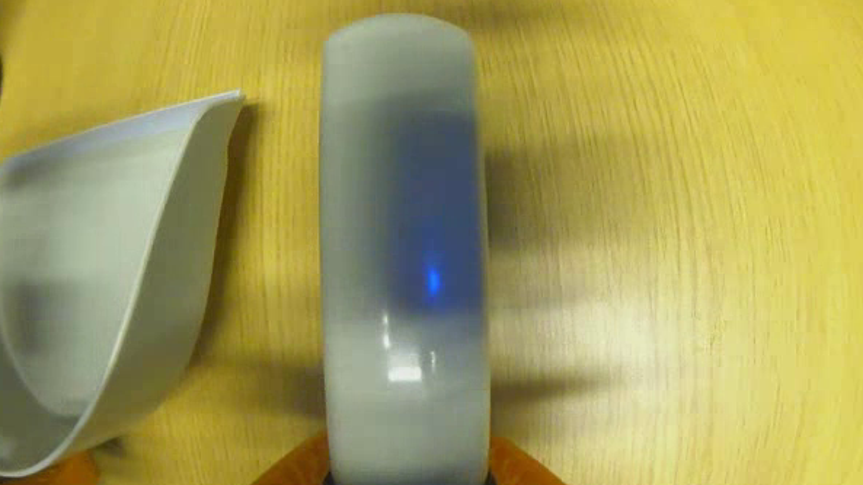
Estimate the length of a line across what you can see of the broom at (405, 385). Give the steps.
True size ≈ 3.5 cm
Endpoints: (324, 388), (490, 382)
Size in the image = √((490 − 324)² + (388 − 382)²) = 166 px
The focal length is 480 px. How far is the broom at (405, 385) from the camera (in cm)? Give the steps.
Distance from the camera = focal length × true size ÷ size in the image = 480 × 3.5 ÷ 166 = 10.1 cm
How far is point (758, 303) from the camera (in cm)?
13.9
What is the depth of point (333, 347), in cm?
9.9
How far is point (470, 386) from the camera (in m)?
0.096
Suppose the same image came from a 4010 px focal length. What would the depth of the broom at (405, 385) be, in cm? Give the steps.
Distance from the camera = focal length × true size ÷ size in the image = 4010 × 3.5 ÷ 166 = 84.5 cm
